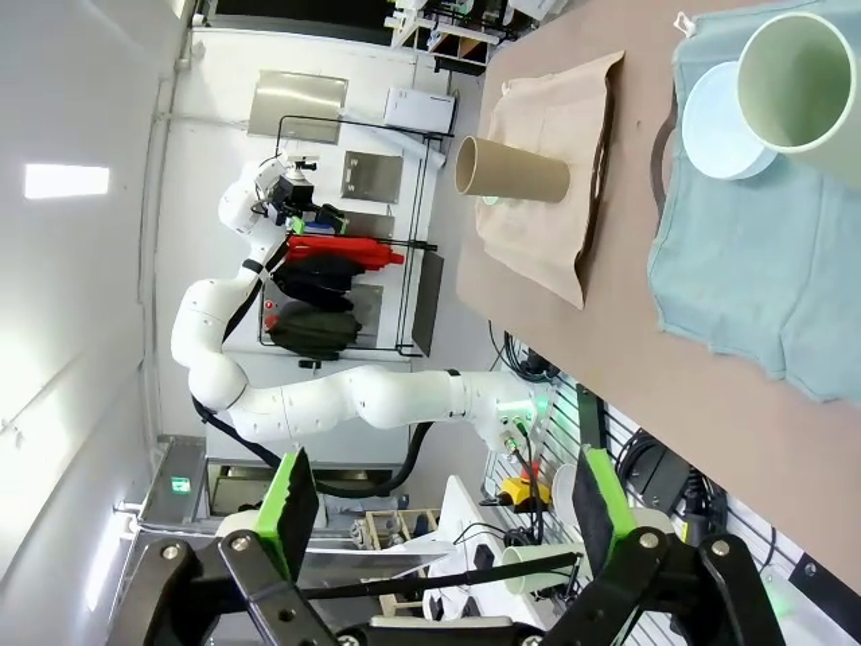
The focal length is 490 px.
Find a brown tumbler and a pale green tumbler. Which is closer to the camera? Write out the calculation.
Brown tumbler: pixel (491, 168), depth ≈ 64.2 cm
Pale green tumbler: pixel (797, 63), depth ≈ 21.2 cm
Depths: 21.2 < 64.2
Closer: pale green tumbler
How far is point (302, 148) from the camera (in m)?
3.890
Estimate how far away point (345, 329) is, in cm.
414.5
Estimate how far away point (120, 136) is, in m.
2.702
